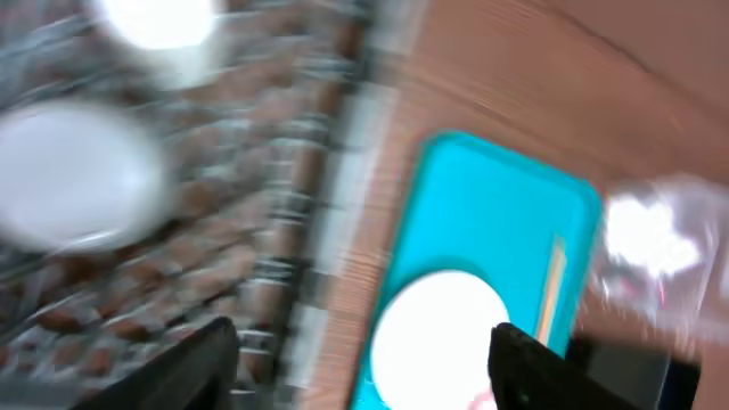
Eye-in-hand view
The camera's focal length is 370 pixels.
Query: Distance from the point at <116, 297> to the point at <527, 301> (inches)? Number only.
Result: 19.1
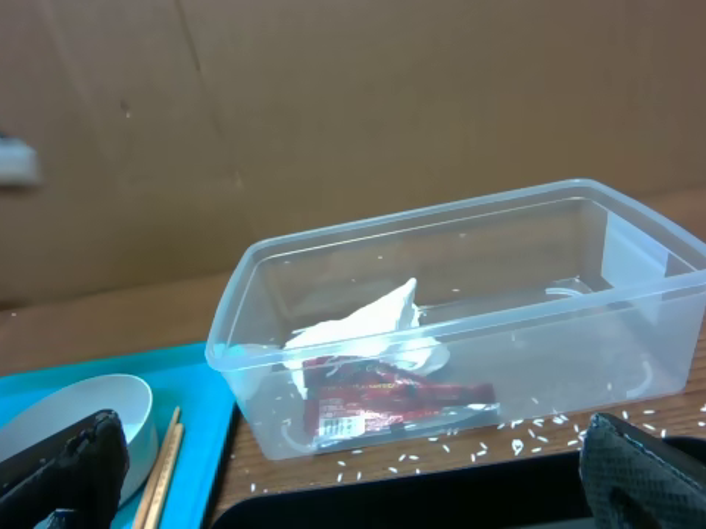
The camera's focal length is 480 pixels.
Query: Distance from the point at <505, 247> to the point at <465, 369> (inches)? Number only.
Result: 7.3
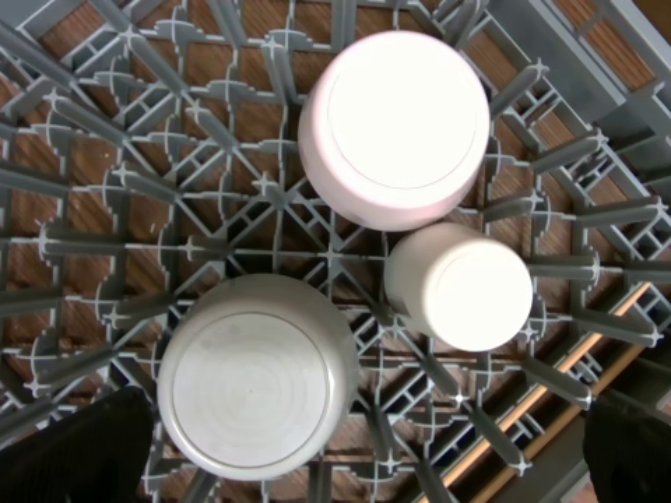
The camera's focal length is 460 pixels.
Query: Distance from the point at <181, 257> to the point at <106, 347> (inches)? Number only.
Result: 3.0
